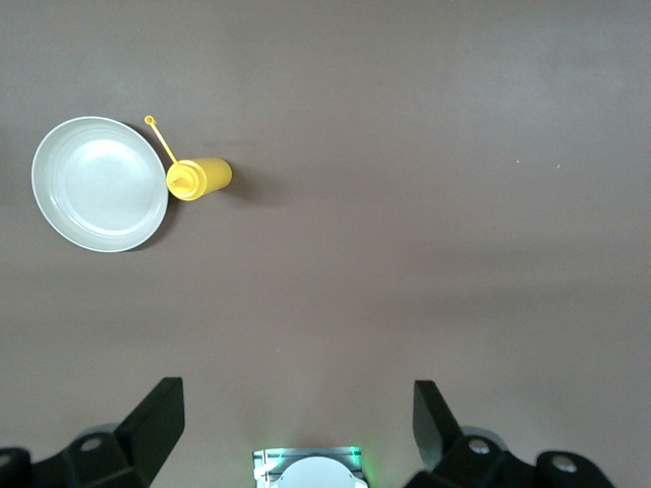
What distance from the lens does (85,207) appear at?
601 mm

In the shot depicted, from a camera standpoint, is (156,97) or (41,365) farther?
(41,365)

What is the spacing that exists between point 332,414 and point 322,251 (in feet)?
0.986

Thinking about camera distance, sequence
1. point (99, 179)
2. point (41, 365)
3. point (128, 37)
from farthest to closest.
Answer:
point (41, 365) → point (99, 179) → point (128, 37)

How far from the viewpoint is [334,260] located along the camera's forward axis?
633mm

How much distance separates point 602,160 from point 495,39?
250mm

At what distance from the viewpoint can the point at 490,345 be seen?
2.206 feet

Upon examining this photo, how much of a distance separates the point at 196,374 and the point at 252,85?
0.483 m

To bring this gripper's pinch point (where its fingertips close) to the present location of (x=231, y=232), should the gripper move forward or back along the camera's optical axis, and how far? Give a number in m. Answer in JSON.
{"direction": "forward", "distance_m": 0.456}

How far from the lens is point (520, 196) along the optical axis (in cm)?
61.4

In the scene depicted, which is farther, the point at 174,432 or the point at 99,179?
the point at 99,179

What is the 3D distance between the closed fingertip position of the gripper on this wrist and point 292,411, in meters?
0.585

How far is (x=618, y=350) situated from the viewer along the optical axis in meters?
0.678

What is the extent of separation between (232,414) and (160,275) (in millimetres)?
279

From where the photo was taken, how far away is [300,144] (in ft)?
1.936

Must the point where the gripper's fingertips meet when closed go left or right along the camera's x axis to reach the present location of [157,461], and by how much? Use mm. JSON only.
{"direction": "left", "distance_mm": 44}

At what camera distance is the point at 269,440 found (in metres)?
0.711

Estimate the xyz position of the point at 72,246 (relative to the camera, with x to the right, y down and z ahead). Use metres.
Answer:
(-0.408, 0.001, 0.623)

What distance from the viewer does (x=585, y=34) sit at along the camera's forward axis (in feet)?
1.842

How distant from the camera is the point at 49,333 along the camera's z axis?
2.153 ft

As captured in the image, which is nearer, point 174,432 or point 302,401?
point 174,432

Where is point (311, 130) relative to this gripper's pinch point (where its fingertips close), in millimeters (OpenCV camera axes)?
(-14, -231, 422)

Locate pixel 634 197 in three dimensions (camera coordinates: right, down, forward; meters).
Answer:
(0.484, -0.076, 0.617)

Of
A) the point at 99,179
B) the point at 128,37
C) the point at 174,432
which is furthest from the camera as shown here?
the point at 99,179

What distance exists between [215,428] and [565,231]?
686 mm

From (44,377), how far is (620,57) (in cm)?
105.2

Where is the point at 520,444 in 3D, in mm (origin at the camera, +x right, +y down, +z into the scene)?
(355, 368, 721)
